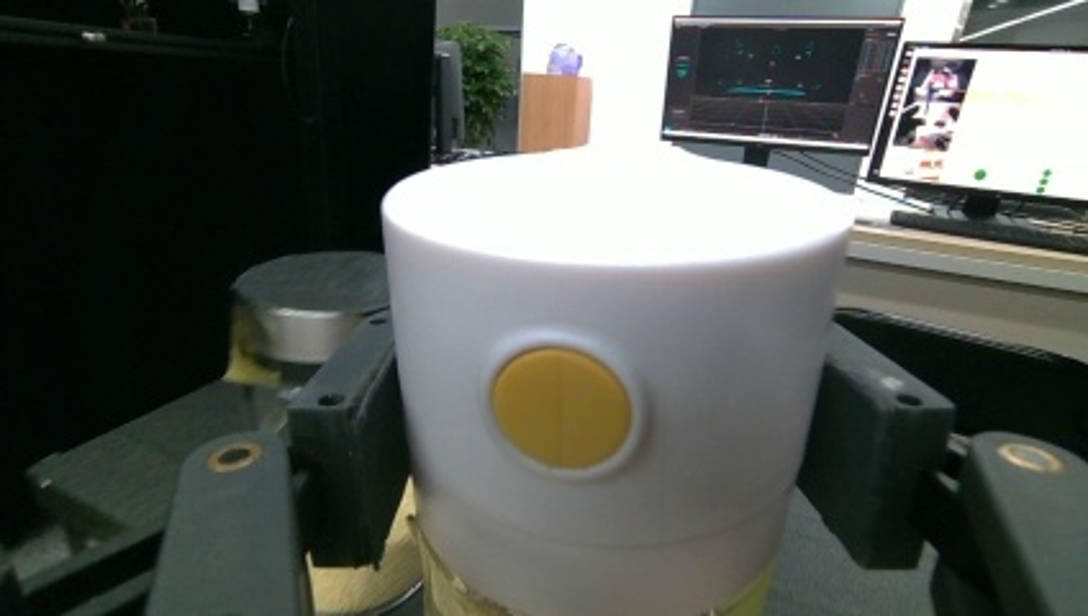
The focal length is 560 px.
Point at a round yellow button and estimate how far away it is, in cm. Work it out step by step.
Location: (560, 404)
Edge pixels: (493, 408), (629, 408)
Apparent size = 629 - 493 = 136 px
Real size: about 1.2 cm
Depth = focal length * real size / apparent size = 560 * 1.2 / 136 = 4.9 cm
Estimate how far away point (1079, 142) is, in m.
1.292
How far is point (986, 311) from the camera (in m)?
1.252
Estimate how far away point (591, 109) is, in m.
4.349
